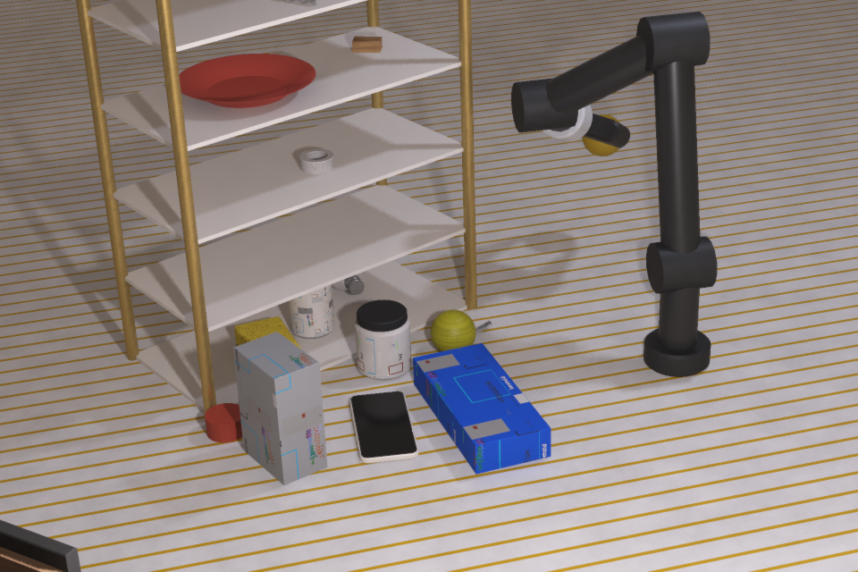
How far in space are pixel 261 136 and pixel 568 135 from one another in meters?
0.958

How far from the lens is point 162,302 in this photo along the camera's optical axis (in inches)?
84.84

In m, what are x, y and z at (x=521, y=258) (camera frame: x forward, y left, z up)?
(2.542, -0.152, 0.045)

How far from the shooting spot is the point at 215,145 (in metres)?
3.016

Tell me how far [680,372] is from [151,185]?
0.793 metres

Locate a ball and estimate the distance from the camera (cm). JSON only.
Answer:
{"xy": [452, 331], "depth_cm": 223.2}

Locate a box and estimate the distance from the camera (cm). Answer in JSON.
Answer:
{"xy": [482, 408], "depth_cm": 205.7}

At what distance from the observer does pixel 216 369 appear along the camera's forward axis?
7.373 ft

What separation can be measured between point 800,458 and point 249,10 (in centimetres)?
92.5

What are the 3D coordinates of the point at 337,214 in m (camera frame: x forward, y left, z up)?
(2.393, 0.142, 0.111)

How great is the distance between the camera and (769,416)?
2102 mm

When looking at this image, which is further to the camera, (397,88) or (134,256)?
(397,88)

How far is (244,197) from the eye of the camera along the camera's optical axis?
2.137 m

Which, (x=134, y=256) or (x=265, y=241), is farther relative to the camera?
(x=134, y=256)

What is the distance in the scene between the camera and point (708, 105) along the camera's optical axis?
3.119 metres

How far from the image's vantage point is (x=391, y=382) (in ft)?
7.258

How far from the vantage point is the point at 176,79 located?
1.907 m

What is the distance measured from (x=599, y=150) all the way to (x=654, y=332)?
0.343 metres
